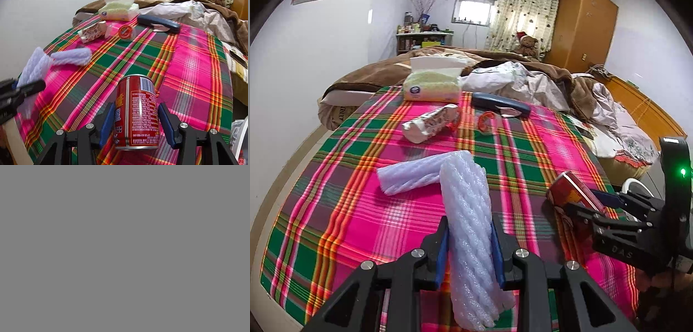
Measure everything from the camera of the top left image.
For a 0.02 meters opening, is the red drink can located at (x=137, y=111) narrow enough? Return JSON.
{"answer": false}
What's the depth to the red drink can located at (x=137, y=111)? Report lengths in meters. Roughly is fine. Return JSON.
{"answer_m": 0.10}
